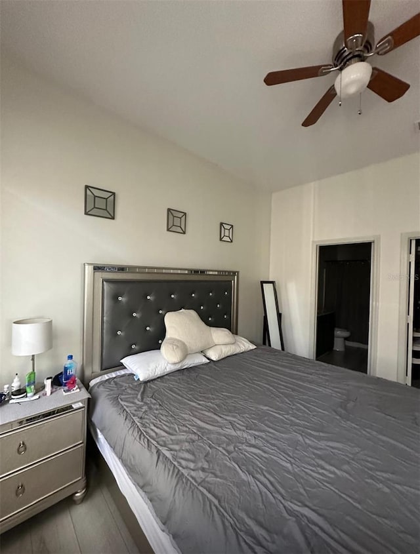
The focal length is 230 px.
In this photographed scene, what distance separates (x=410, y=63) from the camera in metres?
1.43

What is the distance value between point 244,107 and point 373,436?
7.58 ft

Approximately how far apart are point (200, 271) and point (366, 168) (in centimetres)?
232

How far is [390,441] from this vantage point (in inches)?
42.9

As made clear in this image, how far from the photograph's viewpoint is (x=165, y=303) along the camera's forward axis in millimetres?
2207

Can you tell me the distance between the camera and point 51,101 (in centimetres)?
168

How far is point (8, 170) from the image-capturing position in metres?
1.51

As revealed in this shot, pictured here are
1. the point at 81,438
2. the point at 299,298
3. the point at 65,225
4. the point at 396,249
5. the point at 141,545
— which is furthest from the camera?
the point at 299,298

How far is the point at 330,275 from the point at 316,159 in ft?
10.2

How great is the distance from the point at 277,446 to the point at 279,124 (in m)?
2.35

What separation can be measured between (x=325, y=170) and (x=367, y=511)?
3.09 m

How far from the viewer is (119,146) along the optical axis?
2.03m

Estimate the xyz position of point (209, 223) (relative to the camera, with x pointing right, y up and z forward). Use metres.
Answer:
(0.00, 0.65, 2.76)

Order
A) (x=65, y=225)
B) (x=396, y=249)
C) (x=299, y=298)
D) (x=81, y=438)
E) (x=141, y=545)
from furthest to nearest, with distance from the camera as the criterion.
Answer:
(x=299, y=298), (x=396, y=249), (x=65, y=225), (x=81, y=438), (x=141, y=545)

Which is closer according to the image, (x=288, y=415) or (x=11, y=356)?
(x=288, y=415)

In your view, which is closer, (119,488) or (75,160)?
(119,488)

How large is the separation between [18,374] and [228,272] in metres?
2.12

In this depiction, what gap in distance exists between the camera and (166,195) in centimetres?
235

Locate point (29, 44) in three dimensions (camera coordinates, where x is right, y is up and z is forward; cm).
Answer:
(-111, 144, 142)

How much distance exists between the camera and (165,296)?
2.22 metres

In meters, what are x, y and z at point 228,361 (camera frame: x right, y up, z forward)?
(0.17, -0.78, 2.12)

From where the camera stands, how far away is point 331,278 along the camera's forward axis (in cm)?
507
